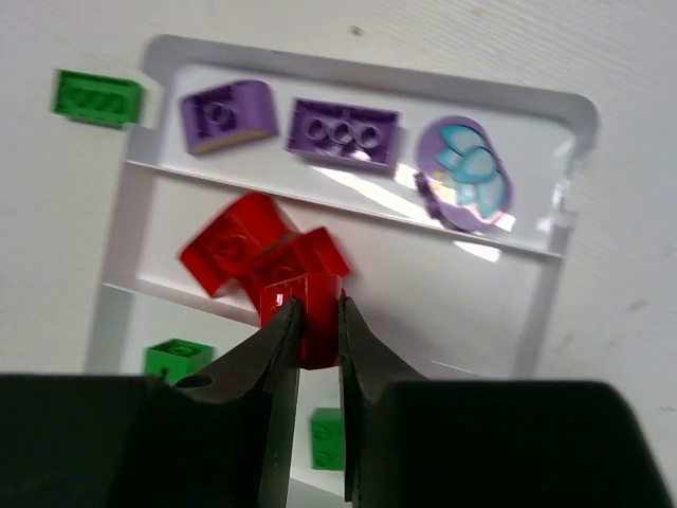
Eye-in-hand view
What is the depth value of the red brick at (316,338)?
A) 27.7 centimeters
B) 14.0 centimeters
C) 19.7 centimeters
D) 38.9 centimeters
B) 14.0 centimeters
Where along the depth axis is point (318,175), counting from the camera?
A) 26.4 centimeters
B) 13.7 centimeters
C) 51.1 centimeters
A) 26.4 centimeters
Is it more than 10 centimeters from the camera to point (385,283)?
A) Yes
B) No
A) Yes
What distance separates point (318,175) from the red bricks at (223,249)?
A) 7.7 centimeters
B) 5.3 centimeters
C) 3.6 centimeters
A) 7.7 centimeters
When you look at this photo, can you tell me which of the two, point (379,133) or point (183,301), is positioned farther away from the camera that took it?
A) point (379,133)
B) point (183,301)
B) point (183,301)
